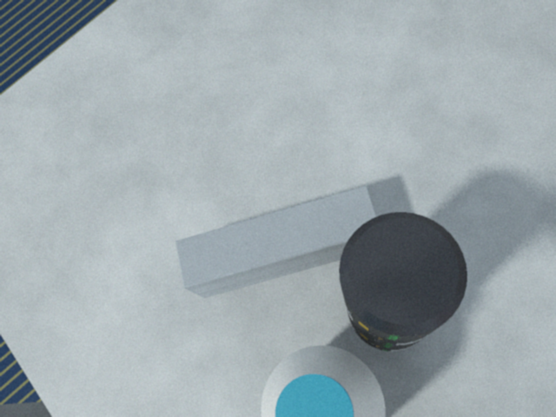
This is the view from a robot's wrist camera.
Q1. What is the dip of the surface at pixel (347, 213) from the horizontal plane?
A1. 0 deg

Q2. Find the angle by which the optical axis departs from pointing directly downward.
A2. 20 deg

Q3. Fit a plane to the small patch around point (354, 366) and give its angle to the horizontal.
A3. 61 deg

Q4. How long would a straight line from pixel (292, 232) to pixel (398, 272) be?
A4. 11.3 cm

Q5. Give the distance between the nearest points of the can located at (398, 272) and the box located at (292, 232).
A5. 1.4 cm

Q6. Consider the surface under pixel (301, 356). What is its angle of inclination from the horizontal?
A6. 61 deg

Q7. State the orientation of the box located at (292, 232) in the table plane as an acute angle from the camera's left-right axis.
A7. 14 deg

